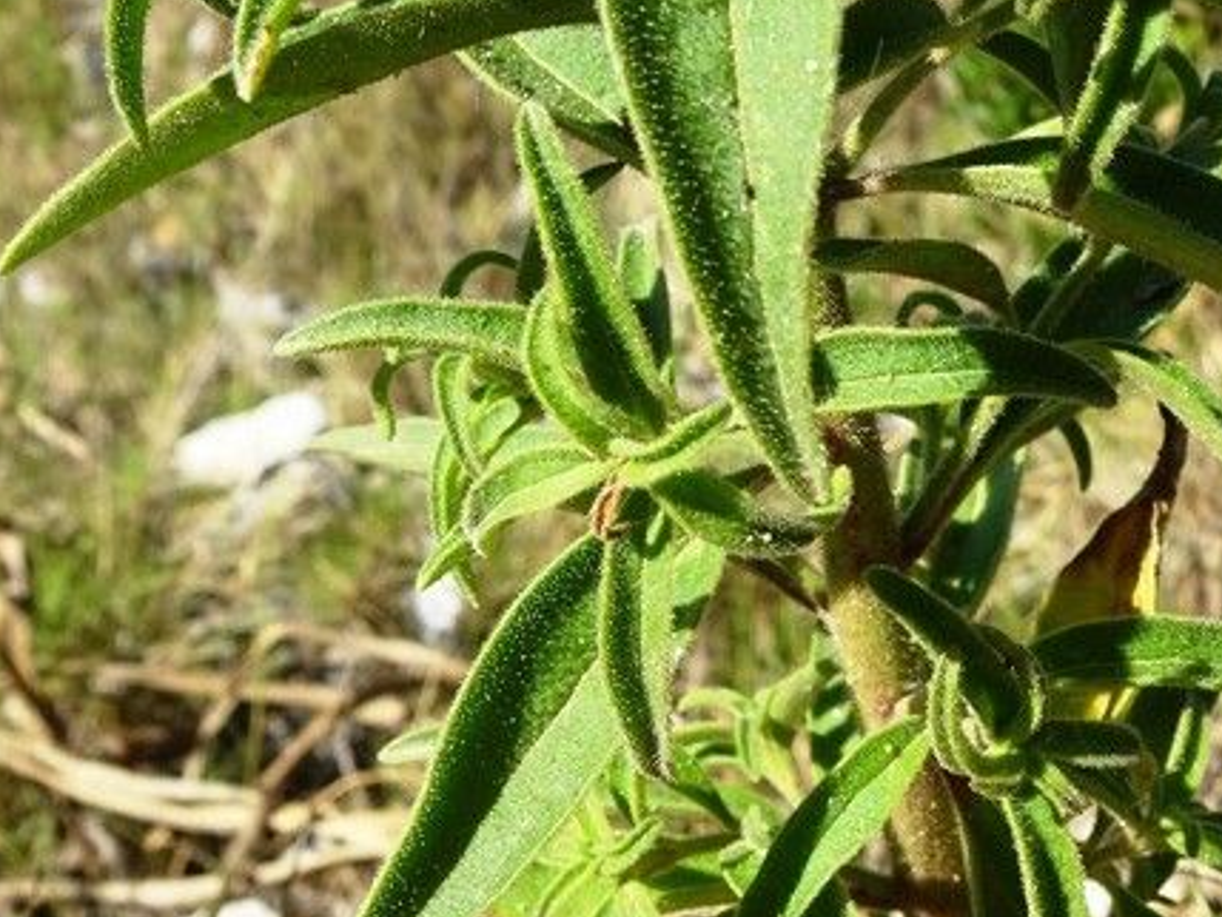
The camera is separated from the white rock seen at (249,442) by 97.6 cm.
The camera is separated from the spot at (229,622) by 86.6 cm.
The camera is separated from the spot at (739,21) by 44.3 cm.
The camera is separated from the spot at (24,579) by 87.4 cm.
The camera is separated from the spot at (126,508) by 90.8 cm.
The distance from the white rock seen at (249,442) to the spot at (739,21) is 56.0 cm.
